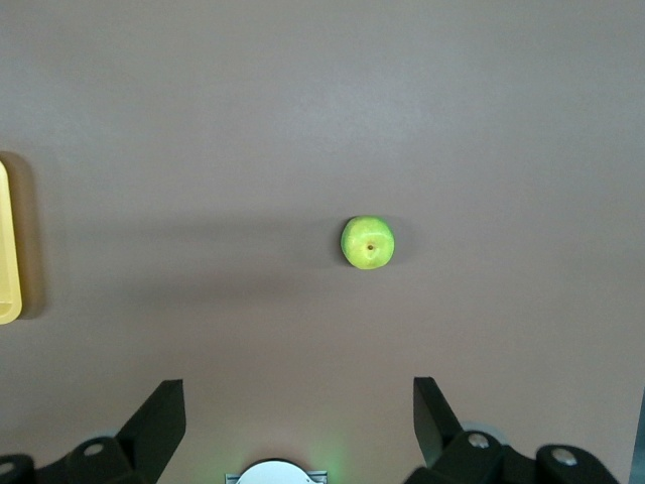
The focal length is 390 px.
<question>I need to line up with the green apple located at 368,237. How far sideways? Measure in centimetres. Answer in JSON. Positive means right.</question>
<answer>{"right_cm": 7.7}</answer>
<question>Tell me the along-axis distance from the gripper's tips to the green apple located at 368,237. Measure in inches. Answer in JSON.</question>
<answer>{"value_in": 16.0}</answer>
